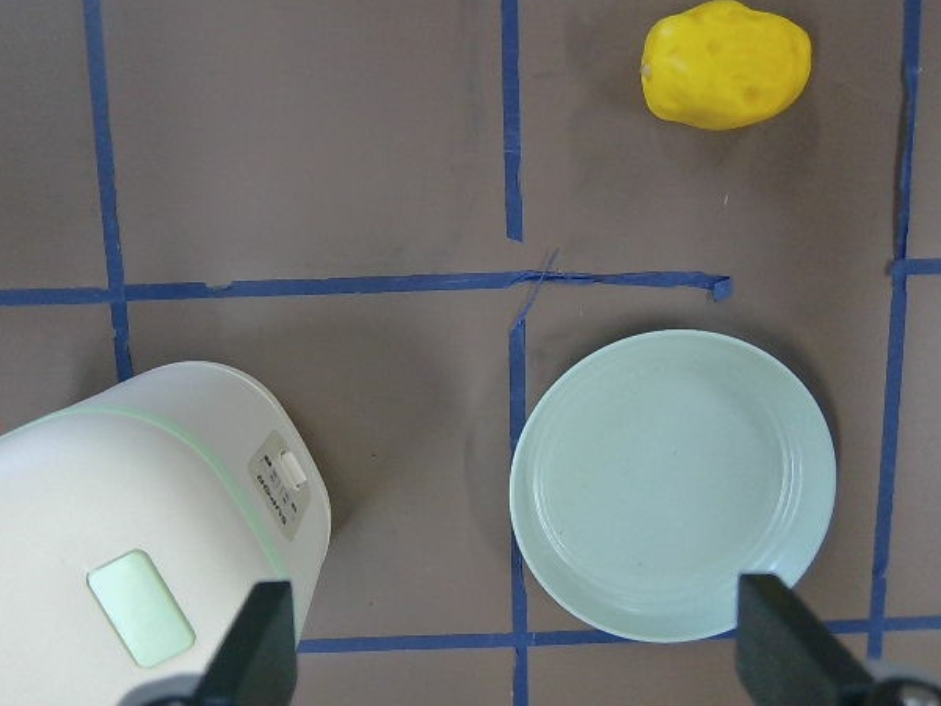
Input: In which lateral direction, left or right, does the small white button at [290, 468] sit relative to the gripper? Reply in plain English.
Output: Horizontally, the small white button at [290, 468] is offset from the gripper to the left.
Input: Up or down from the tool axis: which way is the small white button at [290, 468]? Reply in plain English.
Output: In the tool frame, pointing straight at the small white button at [290, 468] requires the gripper to move down.
